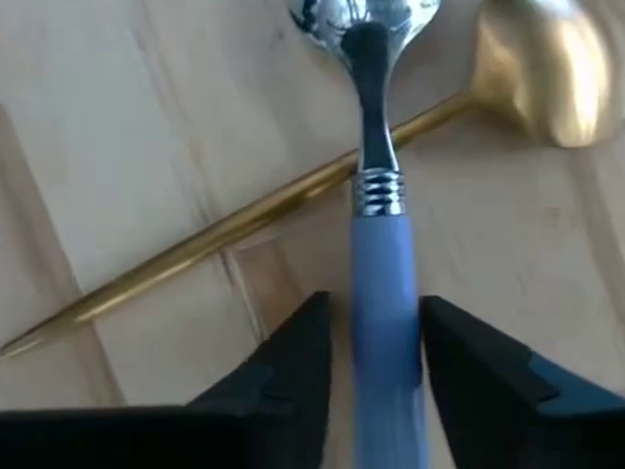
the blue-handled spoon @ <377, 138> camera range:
9.3 centimetres
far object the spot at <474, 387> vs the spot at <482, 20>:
the spot at <482, 20>
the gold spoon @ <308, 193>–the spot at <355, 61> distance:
3.1 centimetres
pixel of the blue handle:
<381, 262>
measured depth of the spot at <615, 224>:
9.8 centimetres
